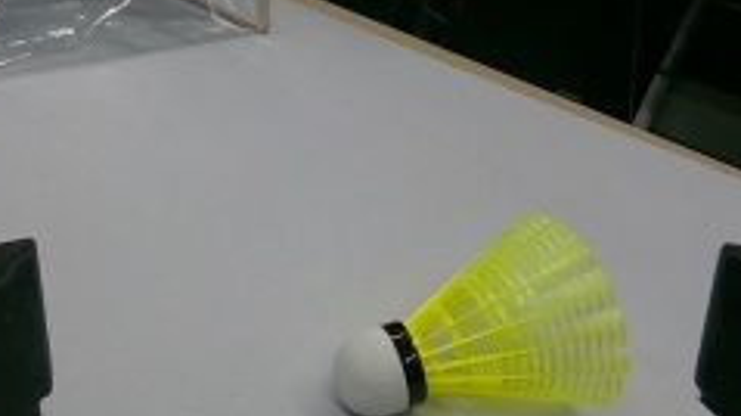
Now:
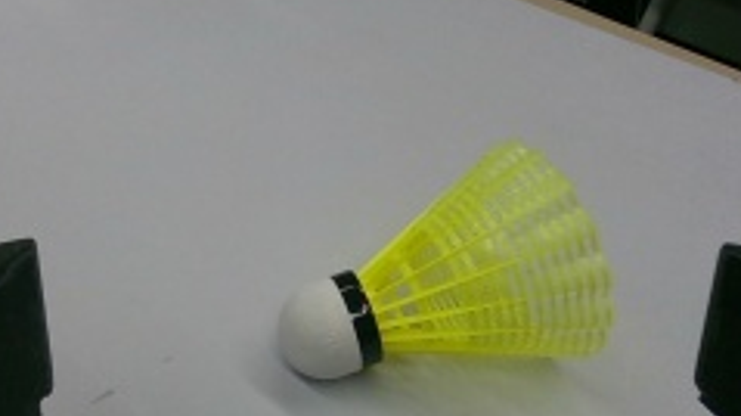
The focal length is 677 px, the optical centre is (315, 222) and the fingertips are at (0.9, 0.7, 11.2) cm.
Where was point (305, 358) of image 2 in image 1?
[357, 397]
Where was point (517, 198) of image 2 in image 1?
[544, 260]
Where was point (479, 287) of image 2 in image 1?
[511, 335]
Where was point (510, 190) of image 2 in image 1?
[537, 253]
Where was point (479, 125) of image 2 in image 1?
[496, 204]
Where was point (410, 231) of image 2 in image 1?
[450, 287]
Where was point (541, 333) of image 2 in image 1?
[565, 379]
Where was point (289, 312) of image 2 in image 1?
[344, 355]
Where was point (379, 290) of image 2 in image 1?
[424, 337]
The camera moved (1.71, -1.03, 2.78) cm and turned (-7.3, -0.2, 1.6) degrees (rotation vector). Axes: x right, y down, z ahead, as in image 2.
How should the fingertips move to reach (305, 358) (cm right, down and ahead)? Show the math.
Same point in image 1: (357, 397)
Lens distortion: small
Corrected for the turn = (357, 397) rotated by (7.3, 0.2, -1.6) degrees = (362, 306)
Shift in x = 362 - 305 = 57 px
Pixels from centre = 362 - 315 = 47 px
Depth = (focal length * move right - pixels from centre * move ahead) / shift = (677 * 1.71 - 47 * 2.78) / 57 = (1157.67 - 130.66) / 57 = 1027.01 / 57 = 18.0 cm
Right of the camera = (x - centre x) * depth / focal length = (305 - 315) * 18.0 / 677 = -0.3 cm
Down from the camera = (y - centre y) * depth / focal length = (358 - 222) * 18.0 / 677 = 3.6 cm
Offset = (right, down, depth) - fingertips = (-0.3, 3.6, 18.0) - (0.9, 0.7, 11.2) = (-1.2, 2.9, 6.8) cm
Between the fingers? no
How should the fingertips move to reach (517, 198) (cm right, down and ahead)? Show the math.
Same point in image 1: (544, 260)
Lens distortion: small
Corrected for the turn = (544, 260) rotated by (7.3, 0.2, -1.6) degrees = (547, 167)
Shift in y = 167 - 198 = -31 px
Pixels from centre = 167 - 222 = -55 px
Depth = (focal length * move down - pixels from centre * move ahead) / shift = (677 * (-1.03) - (-55) * 2.78) / (-31) = (-697.31 - (-152.9)) / (-31) = -544.41 / (-31) = 17.6 cm
Right of the camera = (x - centre x) * depth / focal length = (517 - 315) * 17.6 / 677 = 5.3 cm
Down from the camera = (y - centre y) * depth / focal length = (198 - 222) * 17.6 / 677 = -0.6 cm
Offset = (right, down, depth) - fingertips = (5.3, -0.6, 17.6) - (0.9, 0.7, 11.2) = (4.4, -1.3, 6.4) cm
Between the fingers? no
